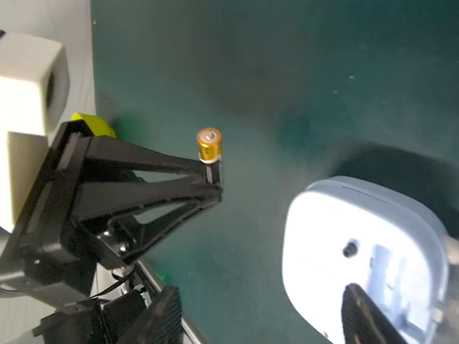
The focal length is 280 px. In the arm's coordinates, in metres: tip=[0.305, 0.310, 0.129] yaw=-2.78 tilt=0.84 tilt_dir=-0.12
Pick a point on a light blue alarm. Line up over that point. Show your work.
Light blue alarm: pixel (361, 246)
Where the gripper would land: (359, 232)
Gap right in the image: about 0.001 m
Gap up in the image: about -0.006 m
Image right, in the arm's axes = (cos(yaw), sin(yaw)) = (cos(-2.78), sin(-2.78)) = (-0.935, -0.354)
Image up, in the arm's axes = (-sin(yaw), cos(yaw)) = (0.354, -0.935)
Move = gap right * image right + gap up * image up = 0.001 * (-0.935, -0.354) + (-0.006) * (0.354, -0.935) = (-0.003, 0.005) m
Target = tip + move = (0.305, 0.310) + (-0.003, 0.005) = (0.302, 0.315) m
Length of the move = sqrt((-0.003)^2 + 0.005^2) = 0.006 m
Lined up to begin with (within 0.02 m)? 0.006 < 0.02, so yes
